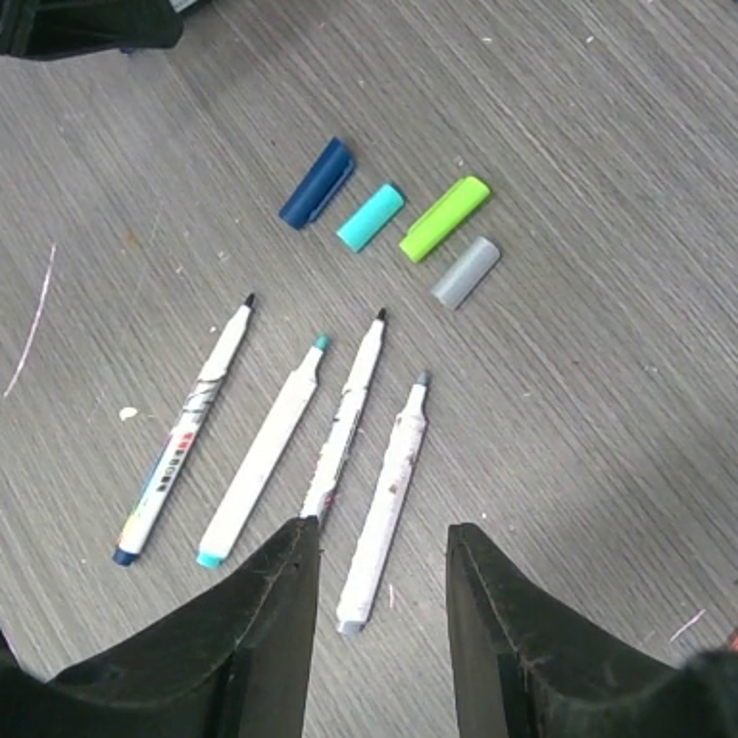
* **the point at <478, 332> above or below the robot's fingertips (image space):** above
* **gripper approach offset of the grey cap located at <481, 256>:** 170 millimeters
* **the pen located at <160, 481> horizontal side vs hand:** left
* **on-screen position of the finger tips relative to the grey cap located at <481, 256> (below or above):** below
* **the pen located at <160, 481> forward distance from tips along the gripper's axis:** 121 millimeters
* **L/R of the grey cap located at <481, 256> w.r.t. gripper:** right
